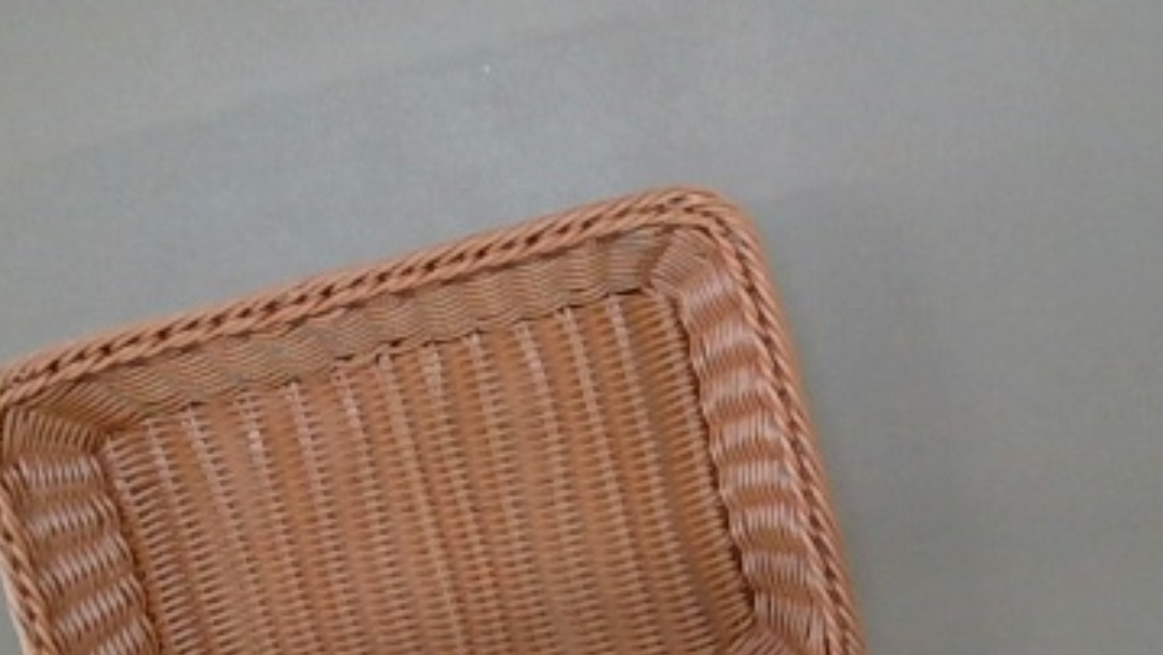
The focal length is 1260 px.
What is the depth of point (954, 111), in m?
0.565
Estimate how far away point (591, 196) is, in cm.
56.9
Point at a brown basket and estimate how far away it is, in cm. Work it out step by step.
Pixel: (448, 539)
Opposite edges: (29, 653), (815, 447)
Size in the image = sqrt((815 - 29)**2 + (653 - 447)**2) = 813 px
True size ~ 34.0 cm
Distance from the camera = focal length * true size / size in the image = 1260 * 34.0 / 813 = 52.7 cm
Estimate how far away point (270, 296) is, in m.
0.513
